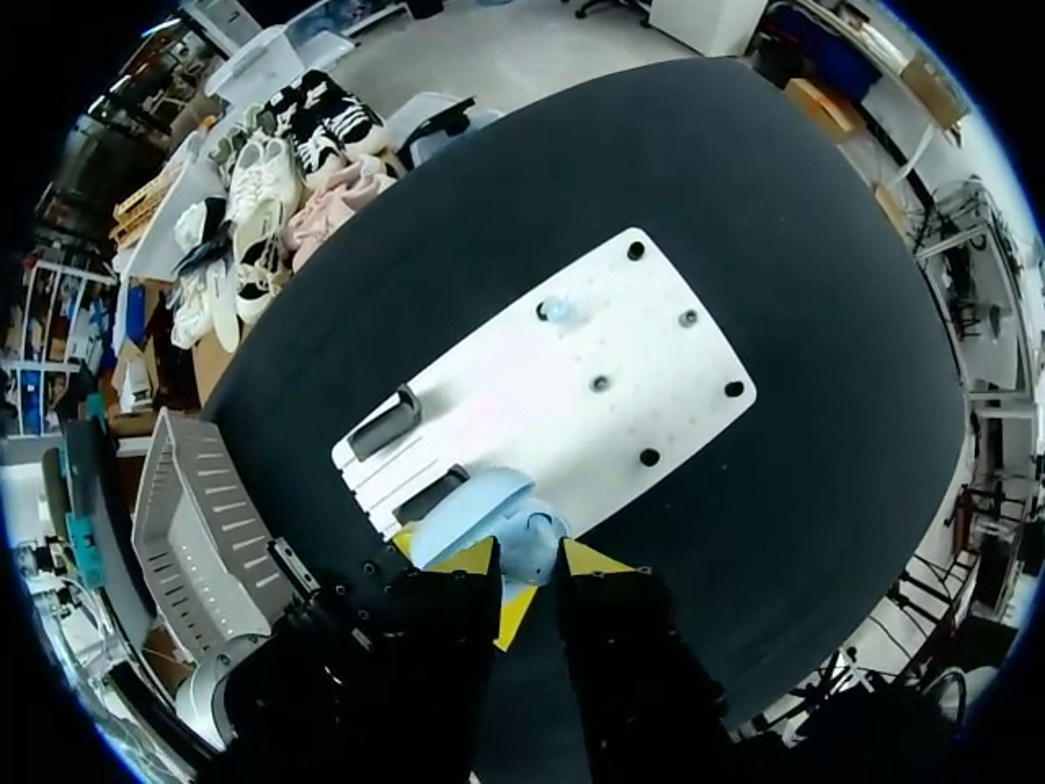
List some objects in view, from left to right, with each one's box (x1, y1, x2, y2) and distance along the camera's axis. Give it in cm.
white sneaker: [233, 198, 289, 323]; 42.2 cm
white plastic board: [331, 229, 756, 537]; 22.6 cm

